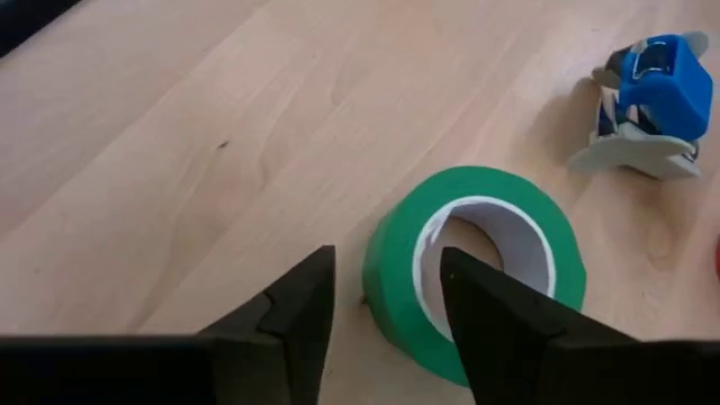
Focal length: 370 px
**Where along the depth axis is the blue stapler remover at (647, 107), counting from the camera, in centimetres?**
11.7 cm

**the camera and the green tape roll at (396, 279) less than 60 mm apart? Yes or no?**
No

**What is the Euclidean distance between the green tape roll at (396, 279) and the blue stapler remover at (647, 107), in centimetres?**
10.1 cm

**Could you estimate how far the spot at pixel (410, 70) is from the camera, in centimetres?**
13.4 cm

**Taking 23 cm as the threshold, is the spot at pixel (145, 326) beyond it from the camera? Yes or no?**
No

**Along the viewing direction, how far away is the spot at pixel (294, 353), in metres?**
0.064 m

